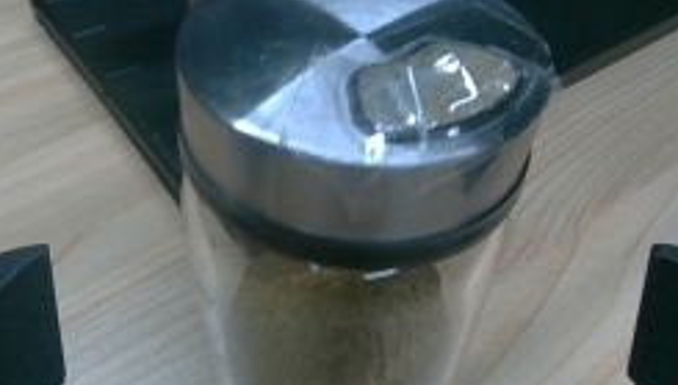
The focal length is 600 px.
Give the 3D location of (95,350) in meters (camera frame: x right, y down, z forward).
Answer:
(-0.069, 0.045, 0.163)

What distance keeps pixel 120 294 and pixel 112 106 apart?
0.278 ft

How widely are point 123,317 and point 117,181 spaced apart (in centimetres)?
6.2

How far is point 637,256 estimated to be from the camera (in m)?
0.20

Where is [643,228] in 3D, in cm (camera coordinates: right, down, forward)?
(10.0, 1.2, 20.6)

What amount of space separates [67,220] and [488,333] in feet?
0.47

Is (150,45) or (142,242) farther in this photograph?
(150,45)

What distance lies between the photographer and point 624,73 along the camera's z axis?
0.27 meters

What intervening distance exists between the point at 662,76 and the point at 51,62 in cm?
27.2

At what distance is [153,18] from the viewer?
0.882ft

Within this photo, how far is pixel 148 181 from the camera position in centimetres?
21.6

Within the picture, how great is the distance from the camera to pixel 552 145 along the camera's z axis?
0.767ft

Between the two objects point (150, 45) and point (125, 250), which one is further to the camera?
point (150, 45)

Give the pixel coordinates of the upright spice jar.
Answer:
(352, 214)

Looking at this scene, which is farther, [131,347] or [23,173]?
[23,173]

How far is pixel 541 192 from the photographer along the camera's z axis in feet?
0.71

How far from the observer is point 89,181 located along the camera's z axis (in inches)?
8.47

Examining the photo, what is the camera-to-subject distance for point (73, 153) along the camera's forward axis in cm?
22.6
